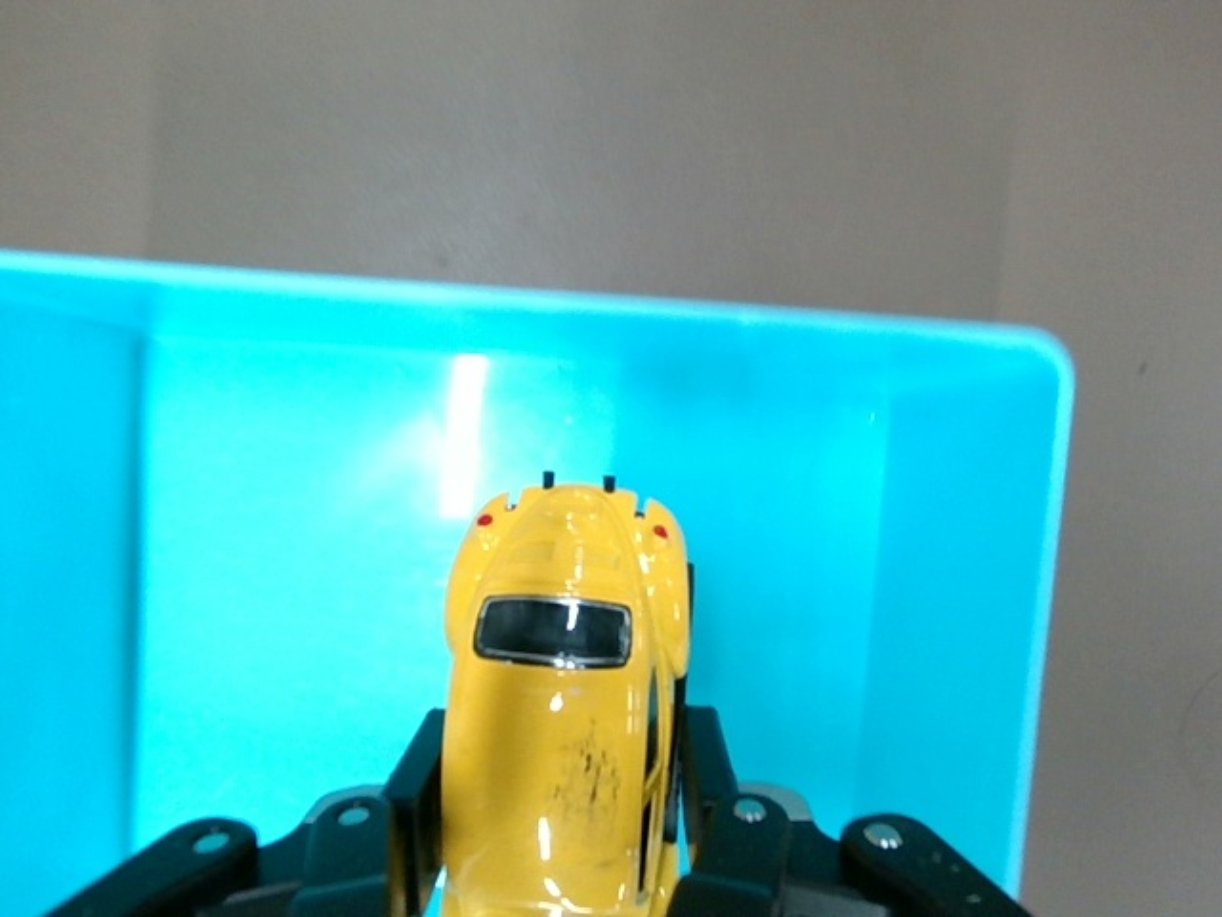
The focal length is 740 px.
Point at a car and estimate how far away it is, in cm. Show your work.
Pixel: (566, 648)
Edge pixels: (449, 694), (682, 700)
Span in the image = √((682 - 449)² + (700 - 694)²) = 233 px
Real span ≈ 4.2 cm
Distance = focal length × real span / span in the image = 740 × 4.2 / 233 = 13.3 cm
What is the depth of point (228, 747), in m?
0.280
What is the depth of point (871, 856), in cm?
10.3
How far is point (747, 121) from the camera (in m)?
0.266
